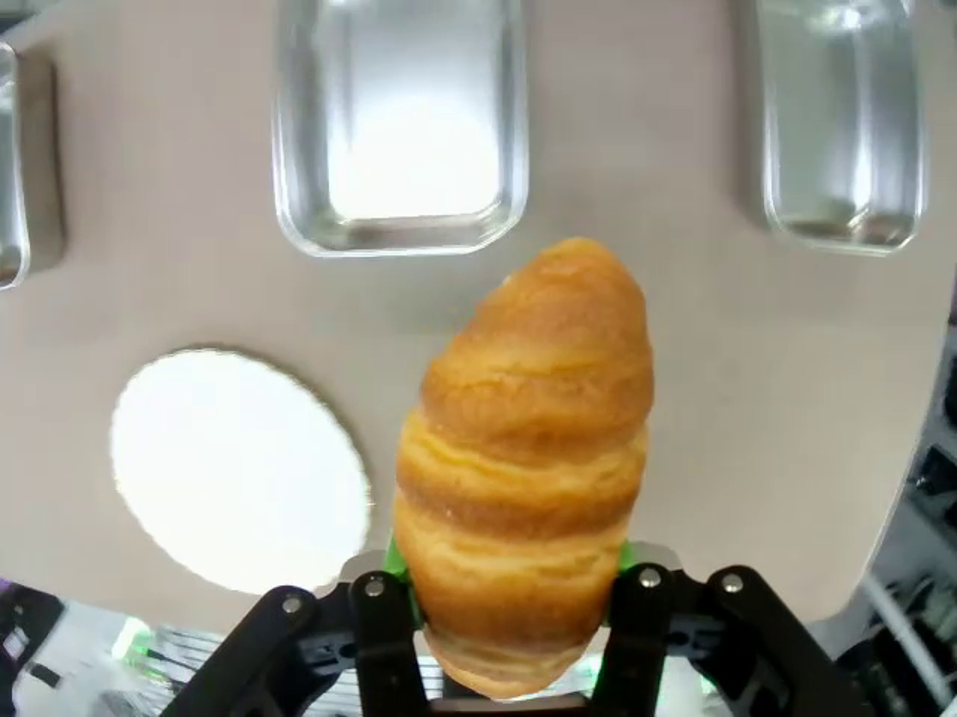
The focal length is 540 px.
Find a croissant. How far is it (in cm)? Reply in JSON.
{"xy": [522, 448], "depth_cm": 10.3}
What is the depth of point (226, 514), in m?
0.396
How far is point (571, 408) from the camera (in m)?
0.102
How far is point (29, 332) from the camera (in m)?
0.348
